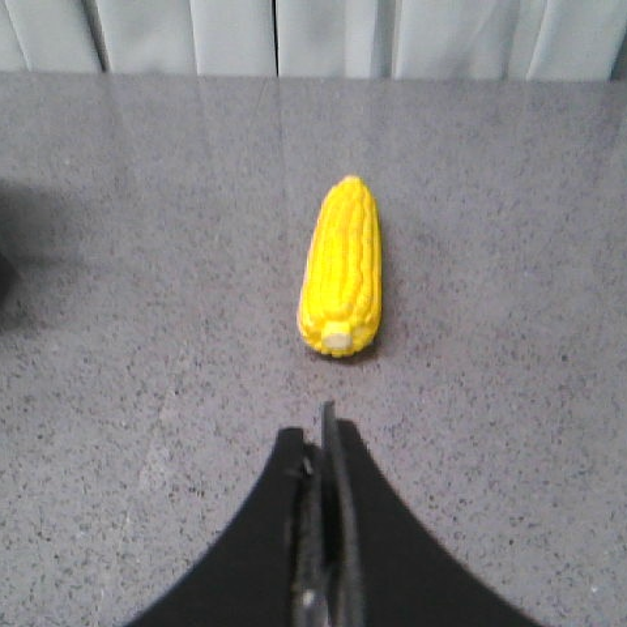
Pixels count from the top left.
If the hand keeps moving straight where it points, how far until the fingertips are level with the corn at 338,312?
Answer: Roughly 24.7 cm
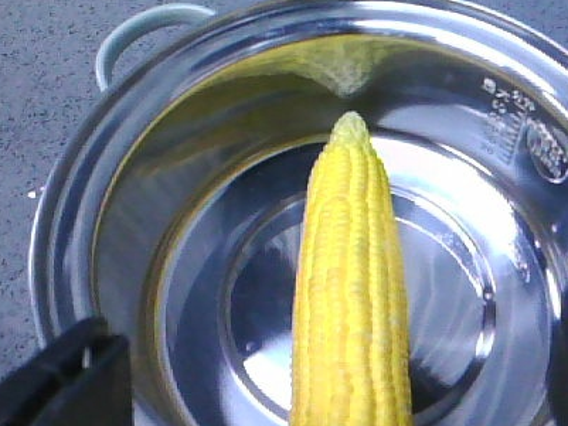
If the hand keeps moving straight where it points, how far until the fingertips are level with the corn at 350,415?
Answer: Roughly 11.1 cm
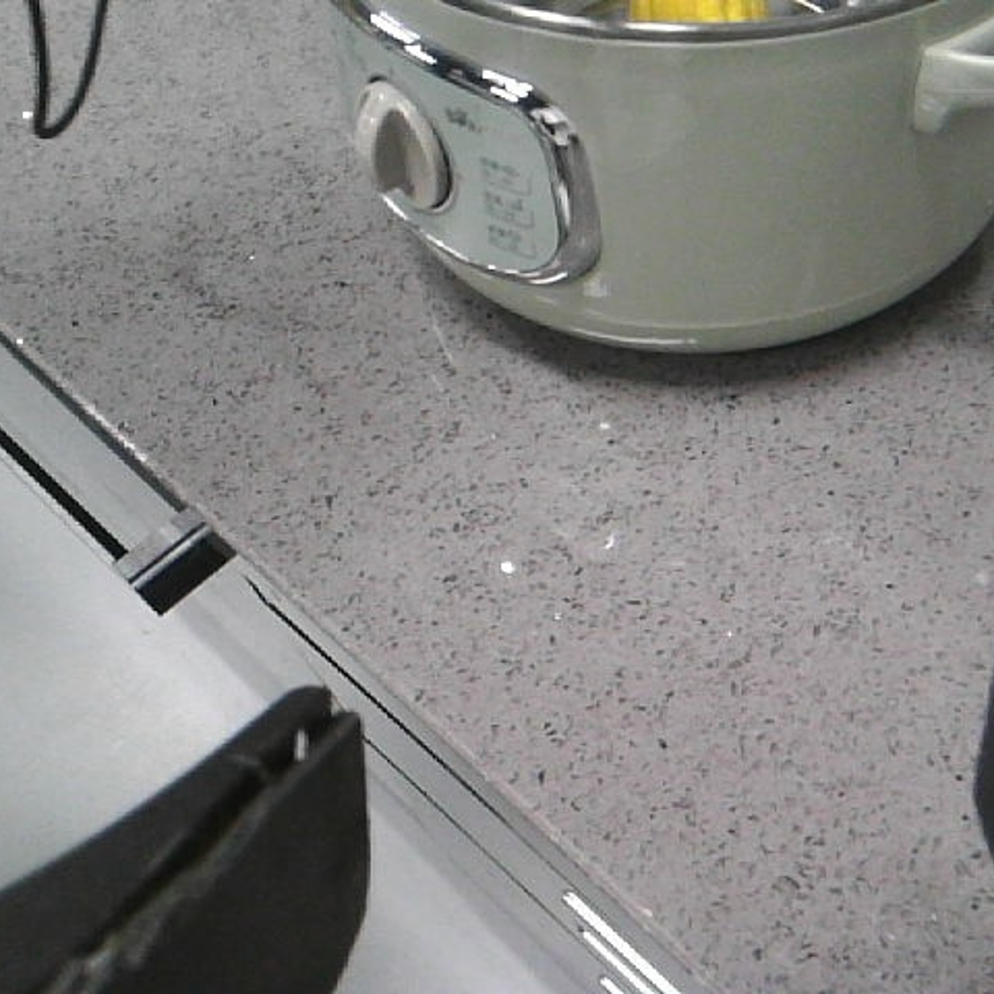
If the hand keeps moving straight where it points, how far until the fingertips are level with the pot at 645,185?
Answer: Roughly 19.4 cm
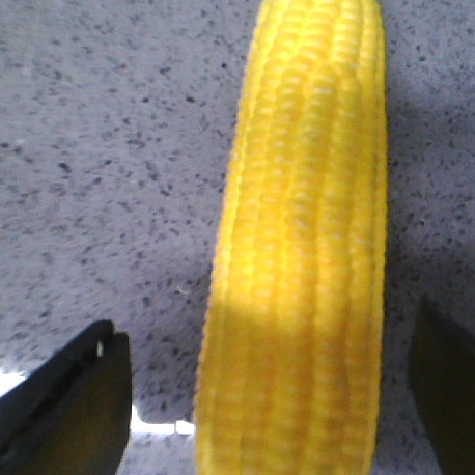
If the hand keeps moving straight where it points, how far until the fingertips are level with the corn at 287,396?
Answer: Roughly 0.6 cm
